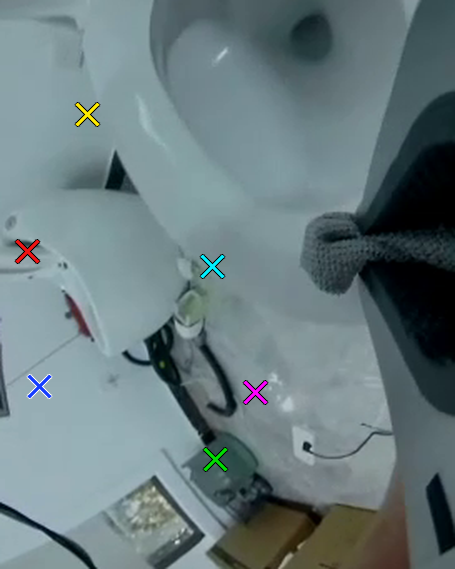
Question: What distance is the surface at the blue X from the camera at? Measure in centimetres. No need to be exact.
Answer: 129

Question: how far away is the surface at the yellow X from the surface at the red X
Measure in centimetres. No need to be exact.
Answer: 56

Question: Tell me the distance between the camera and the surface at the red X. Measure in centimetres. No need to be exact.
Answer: 74

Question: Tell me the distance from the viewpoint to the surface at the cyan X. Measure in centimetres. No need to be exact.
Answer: 22

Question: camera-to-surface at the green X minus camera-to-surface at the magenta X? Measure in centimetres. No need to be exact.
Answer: 31

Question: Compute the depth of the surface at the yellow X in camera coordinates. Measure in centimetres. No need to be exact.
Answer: 77

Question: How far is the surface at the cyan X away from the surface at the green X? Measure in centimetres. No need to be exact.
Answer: 163

